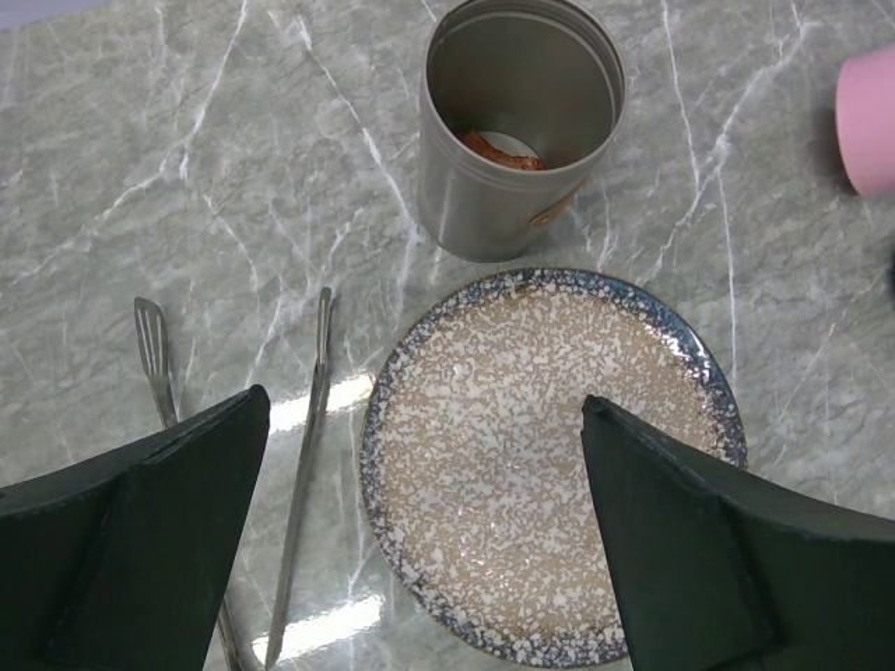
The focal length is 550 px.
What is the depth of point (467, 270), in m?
0.417
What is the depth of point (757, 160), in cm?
44.5
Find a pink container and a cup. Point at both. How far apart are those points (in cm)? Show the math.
Pink container: at (864, 90), depth: about 36.3 cm
Cup: at (526, 73), depth: about 33.9 cm
Difference in the image plane: about 23.1 cm
Depth difference = 36.3 - 33.9 = 2.4 cm
Distance = sqrt(difference in the image plane^2 + depth difference^2) = sqrt(23.1^2 + 2.4^2) = 23.2 cm
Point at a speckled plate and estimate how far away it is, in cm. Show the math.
Pixel: (477, 495)
Edges: (436, 619), (641, 291)
Span in pixels = sqrt((641 - 436)^2 + (619 - 291)^2) = 387 px
Actual span: about 26.9 cm
Distance from the camera = focal length * actual span / span in pixels = 550 * 26.9 / 387 = 38.2 cm
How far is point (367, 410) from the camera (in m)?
0.373
